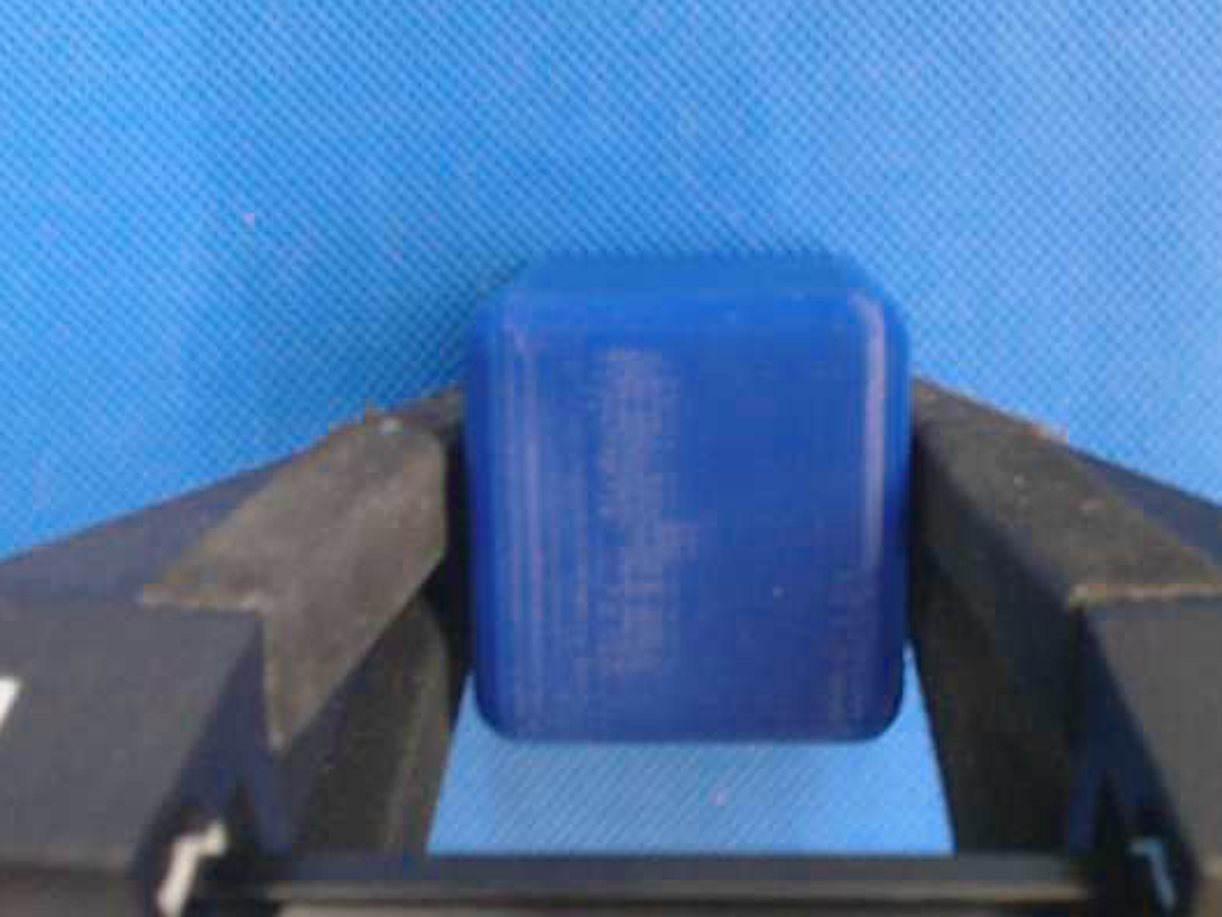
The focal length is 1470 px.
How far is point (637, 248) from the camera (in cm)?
16.4
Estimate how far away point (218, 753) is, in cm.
8.6
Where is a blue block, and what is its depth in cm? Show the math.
Position in the image: (690, 424)
Edges: (473, 499), (903, 499)
Apparent span = 903 - 473 = 430 px
Real span ≈ 3.6 cm
Distance from the camera = focal length × real span / apparent span = 1470 × 3.6 / 430 = 12.3 cm
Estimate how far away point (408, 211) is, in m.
0.16
